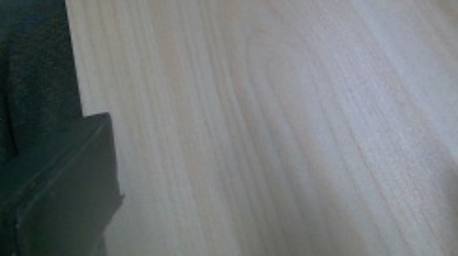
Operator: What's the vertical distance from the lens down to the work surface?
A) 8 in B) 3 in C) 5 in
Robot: C
